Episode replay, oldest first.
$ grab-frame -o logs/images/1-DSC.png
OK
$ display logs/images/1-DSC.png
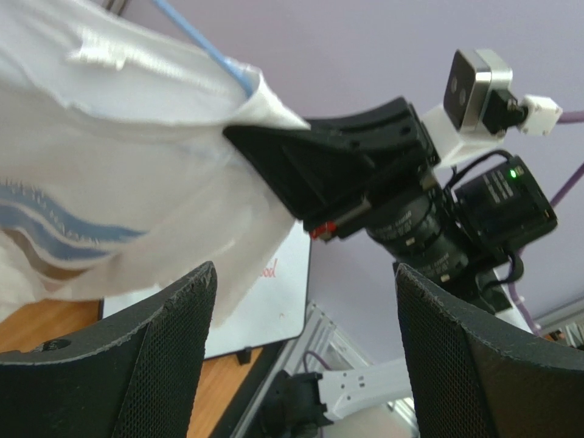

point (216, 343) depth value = 663 millimetres.
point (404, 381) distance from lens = 549 millimetres.
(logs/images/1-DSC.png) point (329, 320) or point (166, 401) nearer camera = Point (166, 401).
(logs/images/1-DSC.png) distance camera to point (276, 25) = 710 millimetres.
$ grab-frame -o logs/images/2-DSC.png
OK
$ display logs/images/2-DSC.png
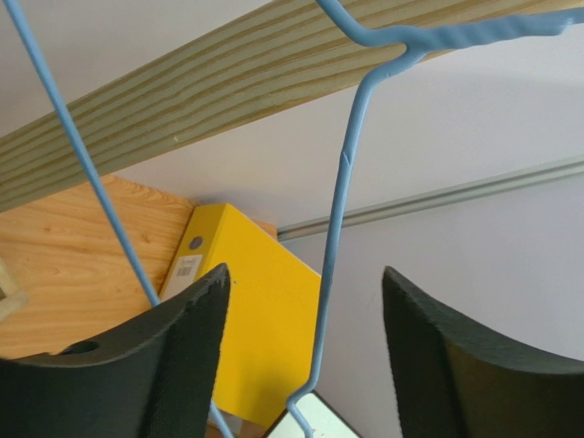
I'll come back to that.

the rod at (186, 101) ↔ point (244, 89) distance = 36 millimetres.
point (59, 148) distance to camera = 261 millimetres.
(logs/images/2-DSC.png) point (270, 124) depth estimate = 501 millimetres.
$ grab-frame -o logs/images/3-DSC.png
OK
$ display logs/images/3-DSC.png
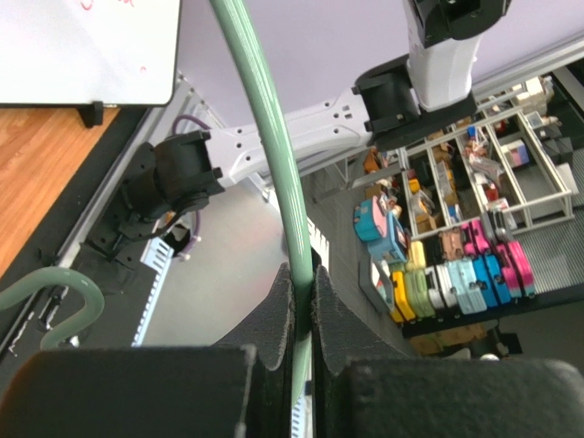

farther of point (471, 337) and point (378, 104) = Point (471, 337).
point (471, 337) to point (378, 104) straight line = 4174 millimetres.
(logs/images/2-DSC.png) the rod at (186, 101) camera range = 214 millimetres.
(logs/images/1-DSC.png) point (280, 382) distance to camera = 733 millimetres.
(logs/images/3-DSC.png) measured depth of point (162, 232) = 516 millimetres.
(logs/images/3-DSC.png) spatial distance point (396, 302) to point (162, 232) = 3730 millimetres.
